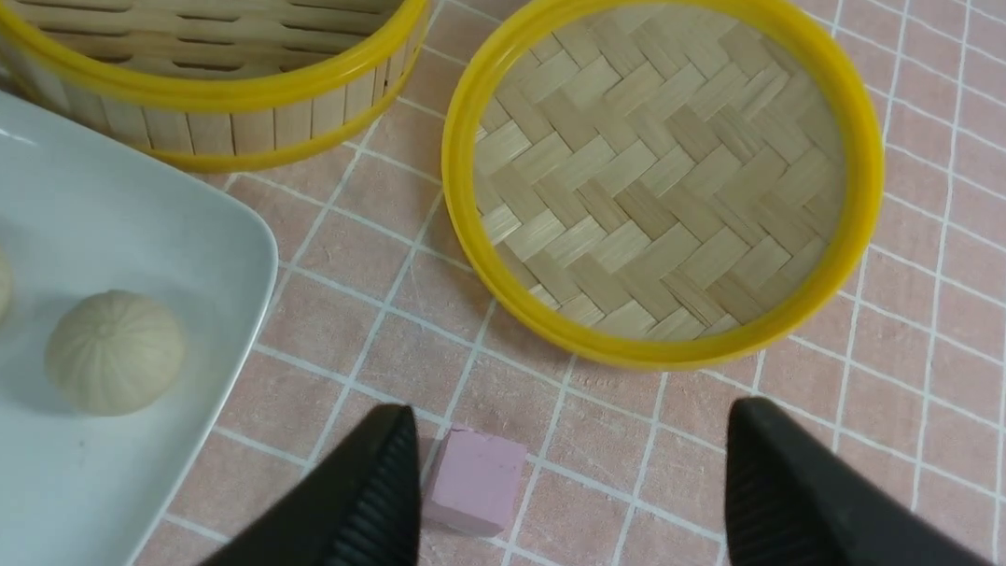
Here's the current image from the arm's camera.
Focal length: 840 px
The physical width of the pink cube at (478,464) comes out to 3.6 cm.
